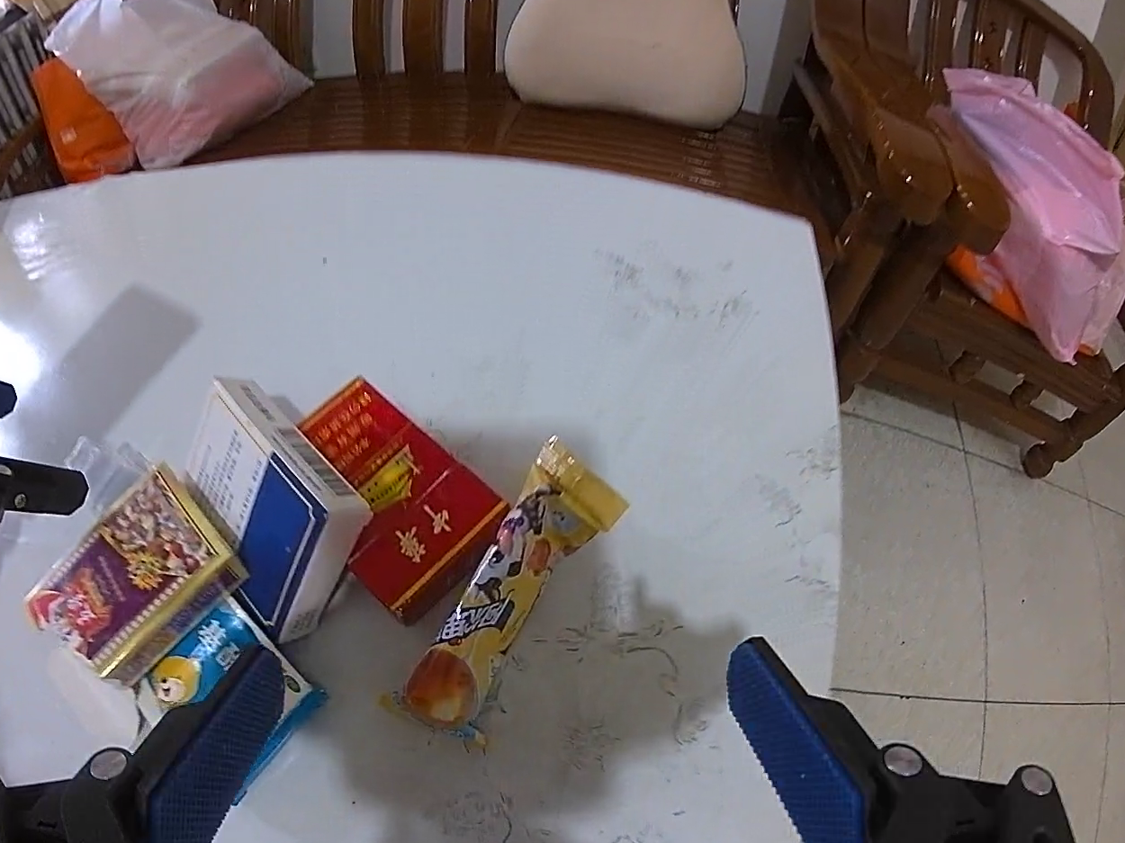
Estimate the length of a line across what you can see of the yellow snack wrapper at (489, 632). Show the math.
True size ~ 9.7 cm
Opposite edges: (432, 726), (589, 469)
Apparent size = sqrt((589 - 432)**2 + (726 - 469)**2) = 301 px
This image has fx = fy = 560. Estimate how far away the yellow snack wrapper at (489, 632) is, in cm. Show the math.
Distance from the camera = focal length * true size / apparent size = 560 * 9.7 / 301 = 18.0 cm
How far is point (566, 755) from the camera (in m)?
0.176
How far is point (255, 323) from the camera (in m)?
0.274
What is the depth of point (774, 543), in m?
0.208
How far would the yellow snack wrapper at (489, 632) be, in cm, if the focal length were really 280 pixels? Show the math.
Distance from the camera = focal length * true size / apparent size = 280 * 9.7 / 301 = 9.0 cm
